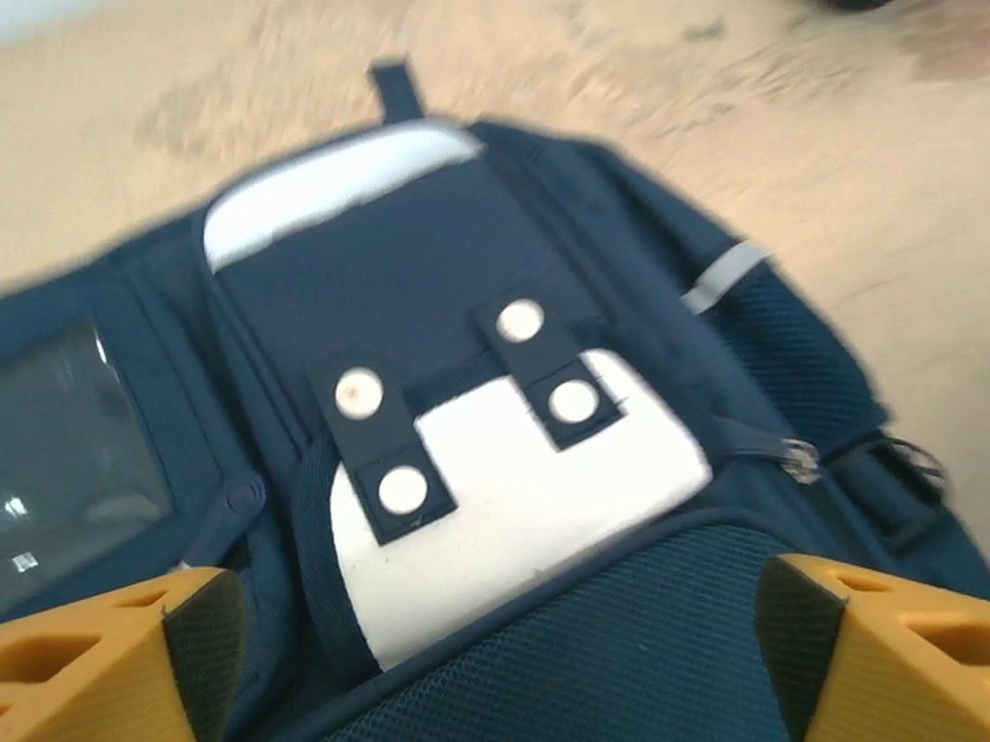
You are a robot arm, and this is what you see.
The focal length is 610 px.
Measure how far the backpack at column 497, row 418 is from the gripper's fingertips. -> Around 0.106 meters.
